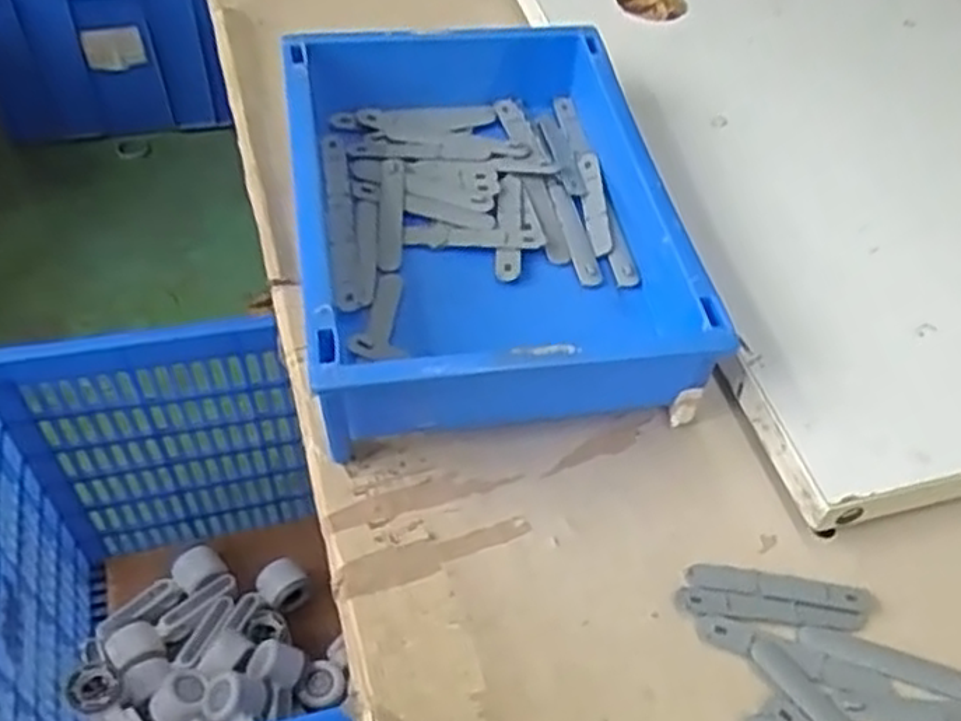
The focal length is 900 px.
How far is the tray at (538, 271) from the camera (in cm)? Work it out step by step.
Edge pixels: (304, 317), (729, 317)
Real span ≈ 26.1 cm
Span in the image = 729 - 304 = 425 px
Distance from the camera = focal length * real span / span in the image = 900 * 26.1 / 425 = 55.3 cm
